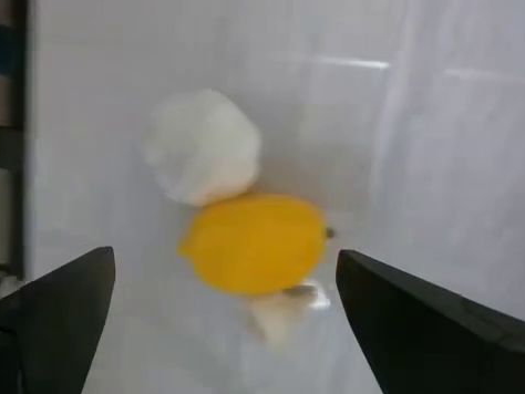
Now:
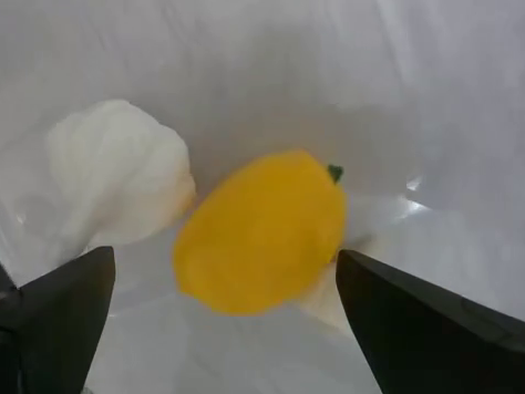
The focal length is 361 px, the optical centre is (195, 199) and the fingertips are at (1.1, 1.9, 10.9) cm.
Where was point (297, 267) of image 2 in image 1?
[270, 278]
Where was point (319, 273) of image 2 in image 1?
[278, 290]
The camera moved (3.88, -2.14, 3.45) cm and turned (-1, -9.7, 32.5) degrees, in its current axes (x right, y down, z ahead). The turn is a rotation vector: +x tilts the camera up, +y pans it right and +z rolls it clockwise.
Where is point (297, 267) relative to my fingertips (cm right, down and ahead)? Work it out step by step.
Same point in image 1: (270, 278)
Lens distortion: small
Without the rotation = (270, 278) rotated by (1, 9.7, -32.5) degrees = (365, 203)
Shift in x = 365 − 297 = 68 px
Pixels from centre = 365 − 195 = 170 px
Depth = (focal length × move right − pixels from centre × move ahead) ÷ shift = (361 × 3.88 − 170 × 3.45) ÷ 68 = (1400.68 − 586.5) ÷ 68 = 814.18 ÷ 68 = 12.0 cm
Right of the camera = (x − centre x) × depth ÷ focal length = (297 − 195) × 12.0 ÷ 361 = 3.4 cm
Down from the camera = (y − centre y) × depth ÷ focal length = (267 − 199) × 12.0 ÷ 361 = 2.3 cm
From the fingertips = (right, down, depth) − fingertips = (3.4, 2.3, 12.0) − (1.1, 1.9, 10.9) = (2.3, 0.4, 1.1) cm
Would the fingertips close on that exact spot? maybe
